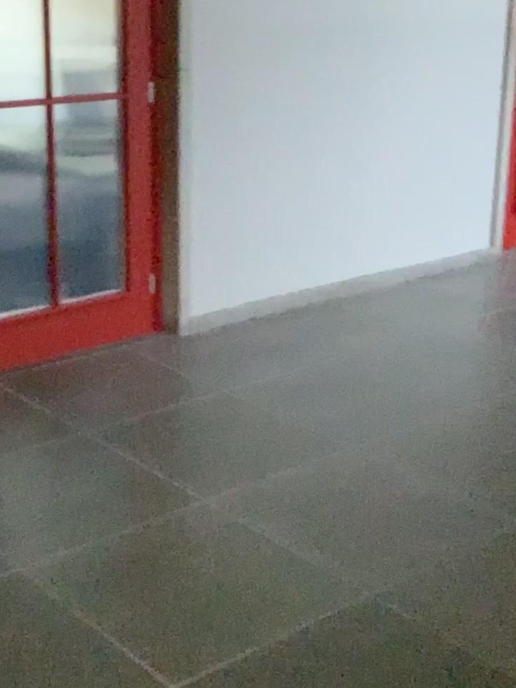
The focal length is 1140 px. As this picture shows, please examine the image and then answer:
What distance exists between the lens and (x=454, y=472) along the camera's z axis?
153 inches

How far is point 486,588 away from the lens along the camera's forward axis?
319cm

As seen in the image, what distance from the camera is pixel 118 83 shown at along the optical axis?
4.75 metres

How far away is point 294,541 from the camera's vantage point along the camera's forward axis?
11.2 ft

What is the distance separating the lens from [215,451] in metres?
4.02

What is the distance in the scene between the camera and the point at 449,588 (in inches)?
125

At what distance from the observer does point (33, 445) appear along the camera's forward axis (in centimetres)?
401

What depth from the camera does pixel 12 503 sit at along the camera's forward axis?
3.57m

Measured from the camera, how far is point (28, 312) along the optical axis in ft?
15.8
